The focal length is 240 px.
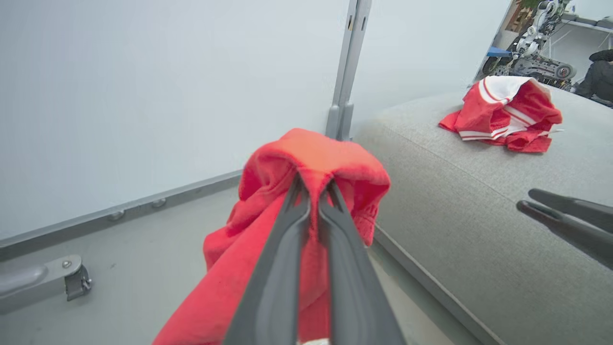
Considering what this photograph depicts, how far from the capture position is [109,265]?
0.502 meters

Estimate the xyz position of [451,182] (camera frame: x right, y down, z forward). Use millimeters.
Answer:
(247, 30, 394)

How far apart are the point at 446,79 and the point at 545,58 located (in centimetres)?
173.3

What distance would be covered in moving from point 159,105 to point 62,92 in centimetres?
15.0

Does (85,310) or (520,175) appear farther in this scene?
(85,310)

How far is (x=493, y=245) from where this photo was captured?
0.350 metres

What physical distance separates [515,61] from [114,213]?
2995 mm

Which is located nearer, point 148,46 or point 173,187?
point 148,46

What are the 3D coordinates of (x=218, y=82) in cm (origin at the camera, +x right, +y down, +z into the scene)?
(-20.0, -18.7, 52.3)

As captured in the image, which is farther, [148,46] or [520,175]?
[148,46]

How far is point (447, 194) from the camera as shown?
15.51 inches

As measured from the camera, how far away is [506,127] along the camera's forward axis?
39.1 cm

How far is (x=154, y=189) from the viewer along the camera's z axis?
571 millimetres

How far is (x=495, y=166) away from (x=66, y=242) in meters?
0.923

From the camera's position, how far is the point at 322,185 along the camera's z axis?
93mm

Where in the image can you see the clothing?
[311,154]

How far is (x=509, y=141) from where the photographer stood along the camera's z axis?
39.1 centimetres

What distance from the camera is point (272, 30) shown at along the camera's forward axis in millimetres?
530
